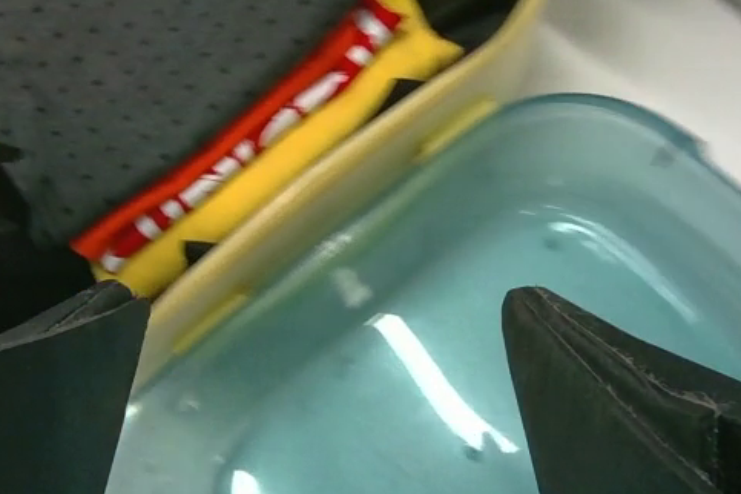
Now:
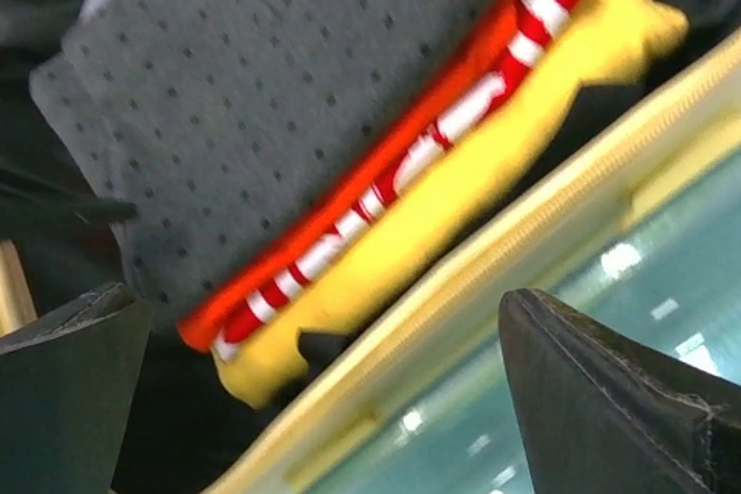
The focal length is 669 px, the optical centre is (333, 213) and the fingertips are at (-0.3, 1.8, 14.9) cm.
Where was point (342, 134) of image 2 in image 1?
[232, 95]
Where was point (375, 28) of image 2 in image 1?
[259, 25]
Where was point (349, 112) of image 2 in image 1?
[238, 80]
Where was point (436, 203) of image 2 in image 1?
[292, 154]
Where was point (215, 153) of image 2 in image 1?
[117, 106]
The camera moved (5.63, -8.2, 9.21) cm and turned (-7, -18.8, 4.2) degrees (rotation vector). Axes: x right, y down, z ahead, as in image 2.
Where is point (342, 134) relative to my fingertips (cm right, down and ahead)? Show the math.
Match in image 1: (232, 95)
Lens distortion: small
With the camera's turn undone = (232, 95) rotated by (7, 18.8, -4.2) degrees = (442, 7)
Disparity in y = 7 - 134 = -127 px
Pixels from centre = 7 - 213 = -206 px
Depth = (focal length * move down - pixels from centre * move ahead) / disparity = (669 * (-8.2) - (-206) * 9.21) / (-127) = (-5485.8 - (-1897.26)) / (-127) = -3588.54 / (-127) = 28.3 cm
Right of the camera = (x - centre x) * depth / focal length = (342 - 333) * 28.3 / 669 = 0.4 cm
Down from the camera = (y - centre y) * depth / focal length = (134 - 213) * 28.3 / 669 = -3.3 cm
From the fingertips = (right, down, depth) - fingertips = (0.4, -3.3, 28.3) - (-0.3, 1.8, 14.9) = (0.7, -5.1, 13.4) cm
Is that point where the fingertips would close? no
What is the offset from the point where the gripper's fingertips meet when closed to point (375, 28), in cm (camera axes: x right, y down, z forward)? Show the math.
Match in image 1: (259, 25)
Lens distortion: small
With the camera's turn undone = (259, 25) rotated by (7, 18.8, -4.2) degrees = (465, -73)
Disparity in y = -73 - 28 = -101 px
Pixels from centre = -73 - 213 = -286 px
Depth = (focal length * move down - pixels from centre * move ahead) / disparity = (669 * (-8.2) - (-286) * 9.21) / (-101) = (-5485.8 - (-2634.06)) / (-101) = -2851.74 / (-101) = 28.2 cm
Right of the camera = (x - centre x) * depth / focal length = (375 - 333) * 28.2 / 669 = 1.8 cm
Down from the camera = (y - centre y) * depth / focal length = (28 - 213) * 28.2 / 669 = -7.8 cm
From the fingertips = (right, down, depth) - fingertips = (1.8, -7.8, 28.2) - (-0.3, 1.8, 14.9) = (2.1, -9.6, 13.3) cm
Is that point where the fingertips would close? no
